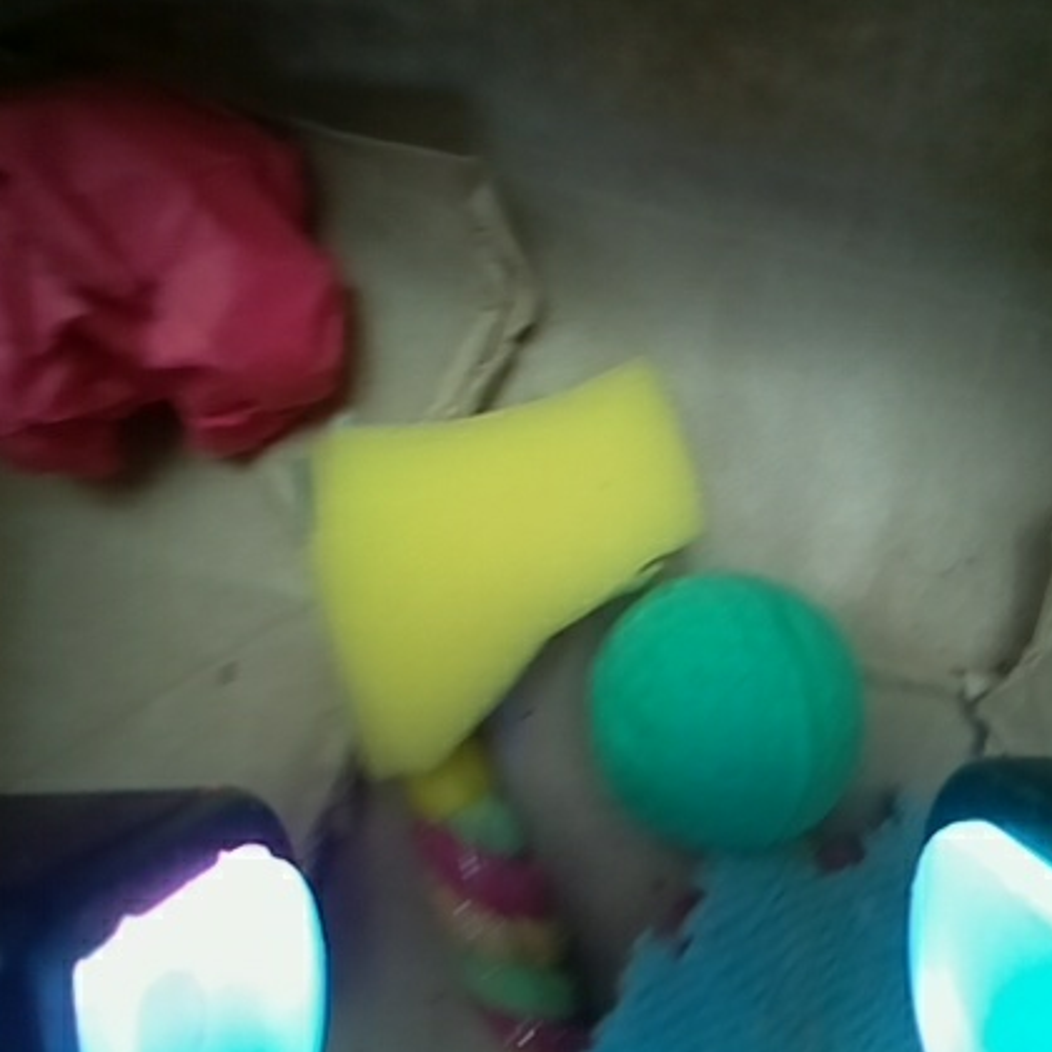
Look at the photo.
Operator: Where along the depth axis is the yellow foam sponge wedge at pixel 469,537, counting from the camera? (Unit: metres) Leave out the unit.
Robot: 0.106
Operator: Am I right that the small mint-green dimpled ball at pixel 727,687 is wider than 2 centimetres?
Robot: yes
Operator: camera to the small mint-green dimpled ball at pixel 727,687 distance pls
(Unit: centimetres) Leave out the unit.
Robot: 10.7
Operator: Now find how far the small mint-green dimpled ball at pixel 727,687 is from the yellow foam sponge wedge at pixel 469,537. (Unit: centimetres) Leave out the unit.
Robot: 3.8
